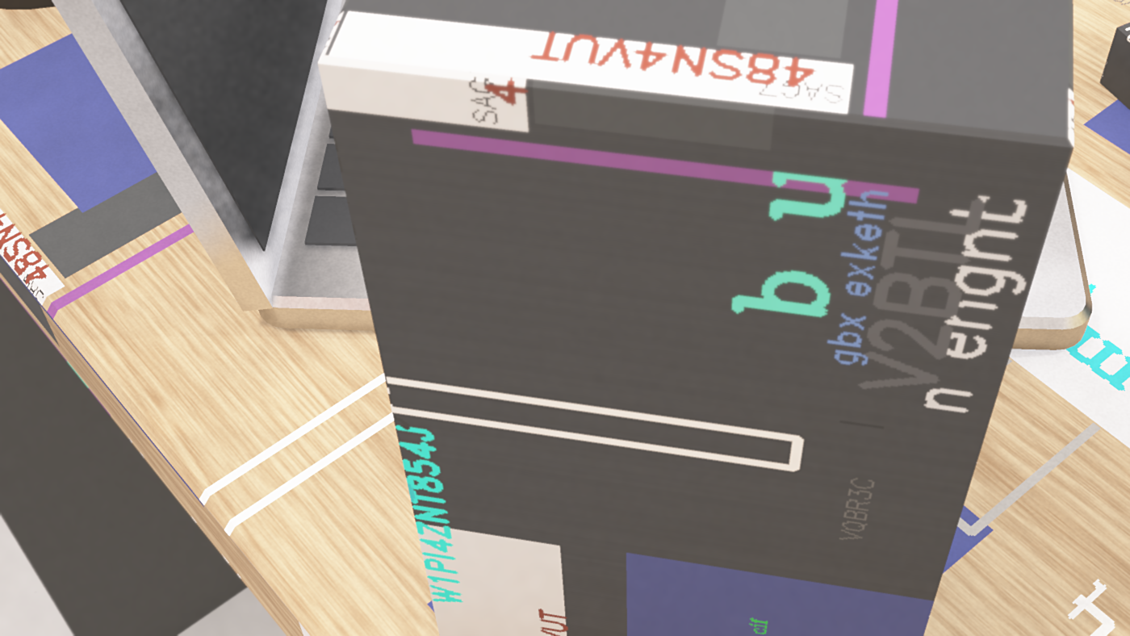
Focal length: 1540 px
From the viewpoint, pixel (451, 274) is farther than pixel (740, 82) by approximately 3.6 cm.
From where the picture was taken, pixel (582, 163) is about 20.9 cm away.
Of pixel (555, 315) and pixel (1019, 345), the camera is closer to pixel (555, 315).
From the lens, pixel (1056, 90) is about 19.5 cm away.
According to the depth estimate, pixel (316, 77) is 42.2 cm from the camera.
